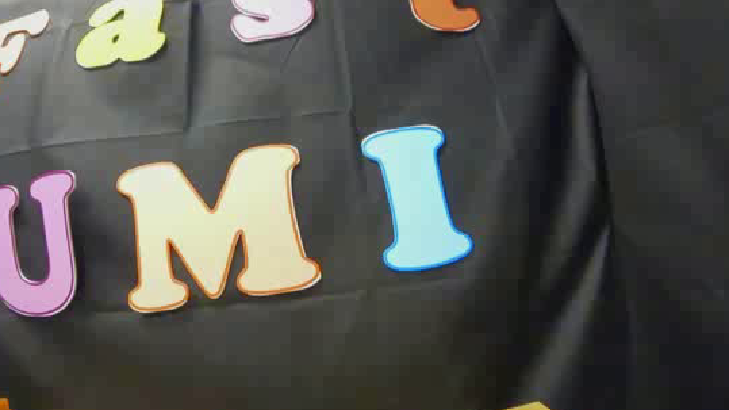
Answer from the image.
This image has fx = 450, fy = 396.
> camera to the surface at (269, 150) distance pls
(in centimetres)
roughly 81.2 centimetres
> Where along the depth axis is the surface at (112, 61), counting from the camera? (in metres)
roughly 0.812 metres
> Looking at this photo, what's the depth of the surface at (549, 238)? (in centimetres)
roughly 86.2 centimetres
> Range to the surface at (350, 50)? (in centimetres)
roughly 89.1 centimetres
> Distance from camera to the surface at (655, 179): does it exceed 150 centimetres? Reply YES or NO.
NO
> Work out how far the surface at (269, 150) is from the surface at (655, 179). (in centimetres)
roughly 81.5 centimetres
